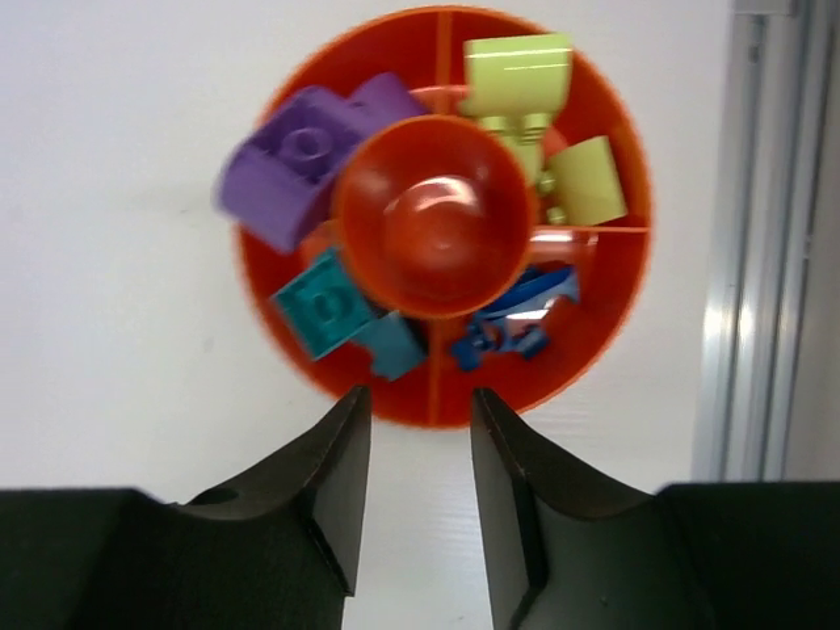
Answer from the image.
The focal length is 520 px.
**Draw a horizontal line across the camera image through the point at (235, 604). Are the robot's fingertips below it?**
No.

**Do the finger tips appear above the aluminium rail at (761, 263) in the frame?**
No.

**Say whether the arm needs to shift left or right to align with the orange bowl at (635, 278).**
The orange bowl at (635, 278)? right.

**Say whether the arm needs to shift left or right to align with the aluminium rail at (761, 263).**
The aluminium rail at (761, 263)? right.

